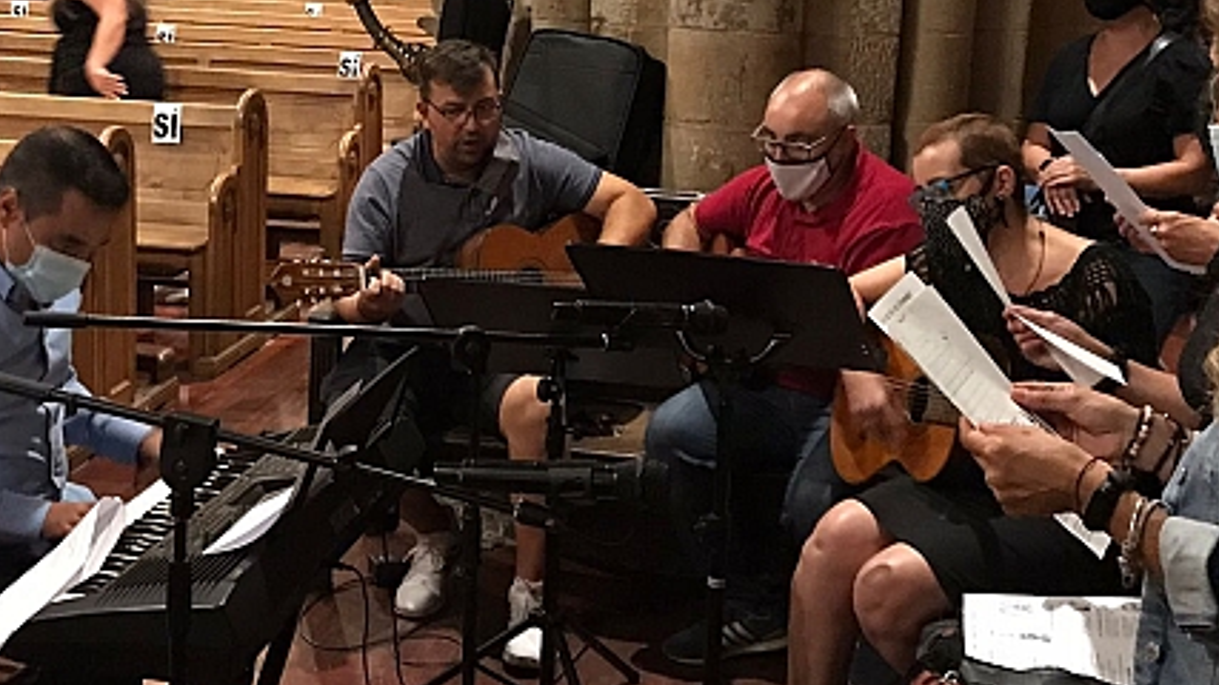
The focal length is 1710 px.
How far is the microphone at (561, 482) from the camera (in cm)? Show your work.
Edges: (435, 479), (661, 479)
True span parallel to the image plane ~ 37.0 cm
Span in pixels = 661 - 435 = 226 px
Depth = focal length * true span / span in pixels = 1710 * 37.0 / 226 = 280.0 cm
